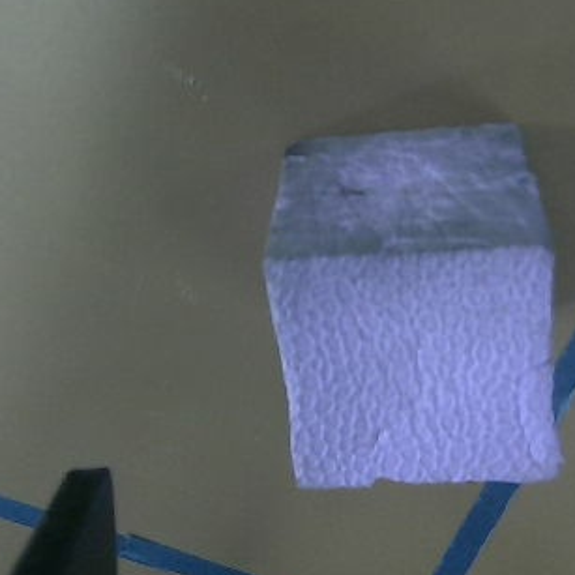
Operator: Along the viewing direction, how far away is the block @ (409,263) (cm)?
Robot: 16.7 centimetres
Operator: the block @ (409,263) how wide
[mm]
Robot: 54 millimetres
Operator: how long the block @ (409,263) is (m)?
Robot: 0.082 metres
